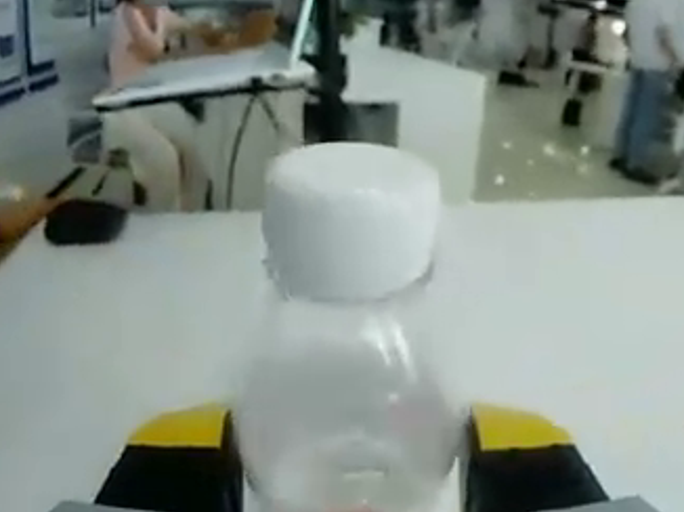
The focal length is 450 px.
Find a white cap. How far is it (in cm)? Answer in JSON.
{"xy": [349, 206], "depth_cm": 6.9}
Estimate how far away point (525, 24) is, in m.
4.509
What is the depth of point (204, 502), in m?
0.063
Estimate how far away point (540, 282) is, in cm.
36.0
